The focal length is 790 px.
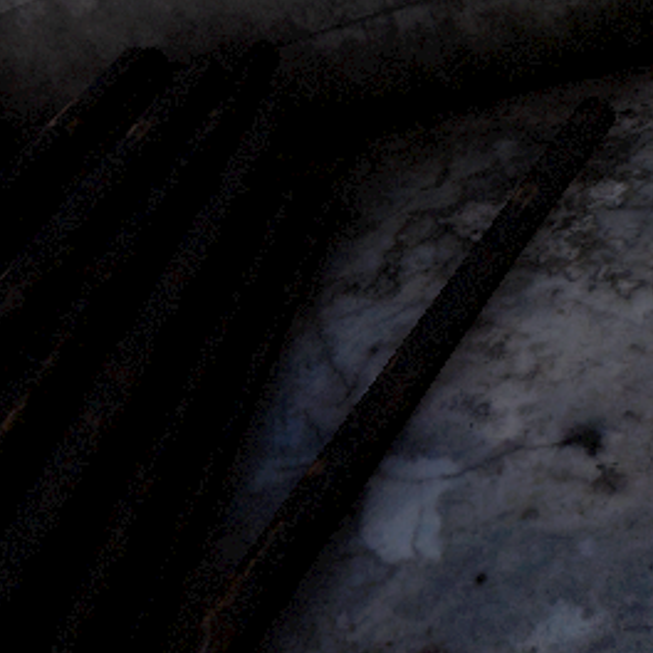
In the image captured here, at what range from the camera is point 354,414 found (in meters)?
4.78

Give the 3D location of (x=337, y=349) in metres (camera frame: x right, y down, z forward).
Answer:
(0.07, 0.15, 5.81)

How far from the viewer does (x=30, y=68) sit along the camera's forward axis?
892 cm

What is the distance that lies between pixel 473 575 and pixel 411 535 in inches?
16.9

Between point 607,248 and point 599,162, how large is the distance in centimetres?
111

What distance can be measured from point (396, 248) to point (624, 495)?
2960 millimetres

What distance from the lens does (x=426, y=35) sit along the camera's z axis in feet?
24.2

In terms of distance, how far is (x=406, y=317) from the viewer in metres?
5.76

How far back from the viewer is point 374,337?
18.8ft

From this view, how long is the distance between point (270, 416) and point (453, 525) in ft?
5.52

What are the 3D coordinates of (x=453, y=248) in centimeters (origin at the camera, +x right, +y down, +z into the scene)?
(97, -63, 615)

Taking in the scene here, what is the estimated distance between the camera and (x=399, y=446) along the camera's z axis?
489cm

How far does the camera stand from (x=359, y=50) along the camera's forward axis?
7663 mm

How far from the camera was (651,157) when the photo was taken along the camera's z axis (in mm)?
5991

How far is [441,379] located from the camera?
5158 millimetres

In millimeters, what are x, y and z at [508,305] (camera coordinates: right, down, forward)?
(1218, -165, 5419)
